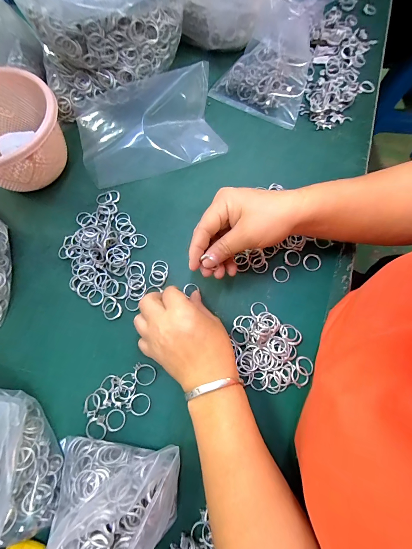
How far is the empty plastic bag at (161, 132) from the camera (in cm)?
37.4
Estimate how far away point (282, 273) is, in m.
0.33
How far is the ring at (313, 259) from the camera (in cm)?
33.3
